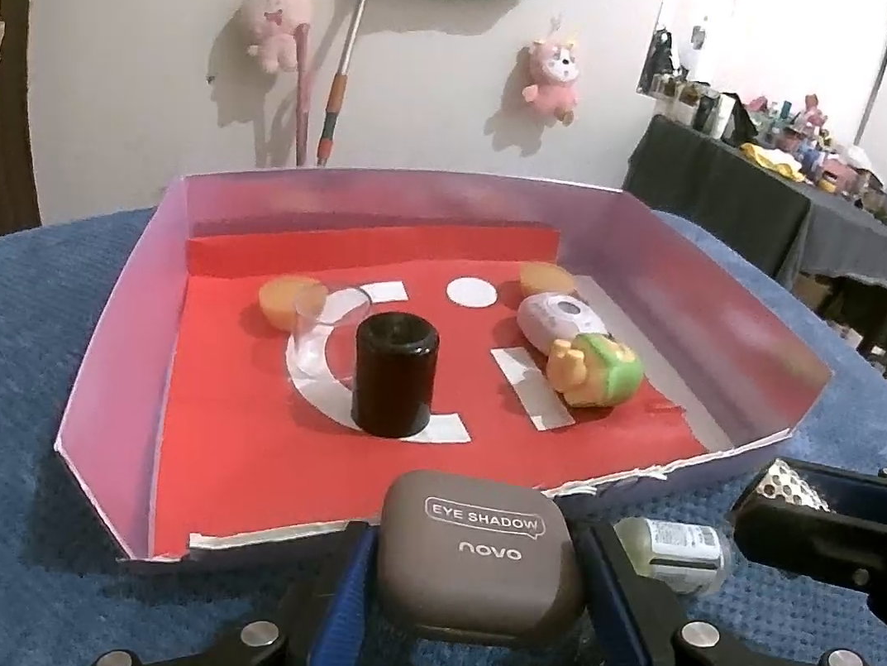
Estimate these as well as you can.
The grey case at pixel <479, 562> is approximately 4.6 cm in width.
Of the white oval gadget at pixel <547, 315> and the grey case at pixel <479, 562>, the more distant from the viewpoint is the white oval gadget.
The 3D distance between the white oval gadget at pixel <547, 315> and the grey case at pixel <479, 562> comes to 19.1 cm.
